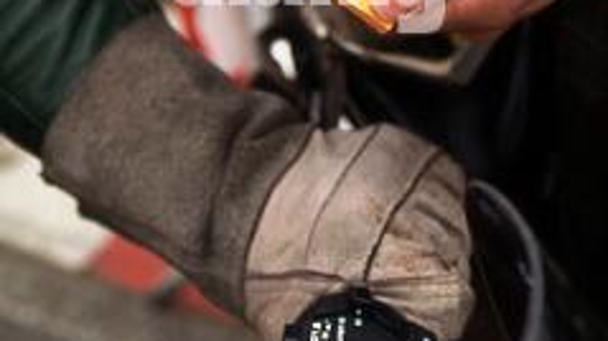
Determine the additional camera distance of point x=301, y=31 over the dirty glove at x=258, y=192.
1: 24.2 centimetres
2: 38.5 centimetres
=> 1
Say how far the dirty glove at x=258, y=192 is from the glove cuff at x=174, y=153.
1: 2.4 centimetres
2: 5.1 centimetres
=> 2
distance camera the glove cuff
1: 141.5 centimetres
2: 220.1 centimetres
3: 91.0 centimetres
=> 3
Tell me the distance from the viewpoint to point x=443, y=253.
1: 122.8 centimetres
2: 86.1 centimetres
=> 2
